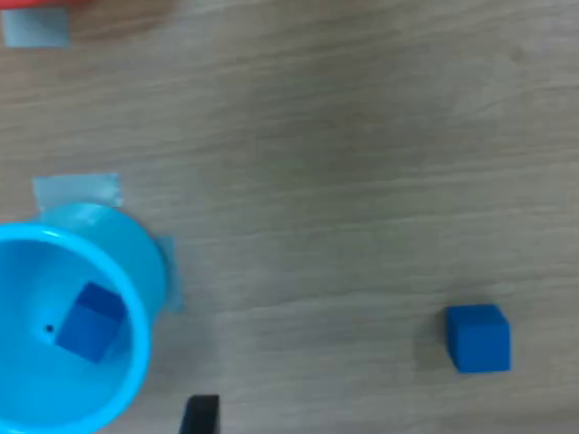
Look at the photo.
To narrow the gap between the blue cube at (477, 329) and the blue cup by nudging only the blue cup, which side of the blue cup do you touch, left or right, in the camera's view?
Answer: left
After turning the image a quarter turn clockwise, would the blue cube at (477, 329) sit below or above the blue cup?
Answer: below
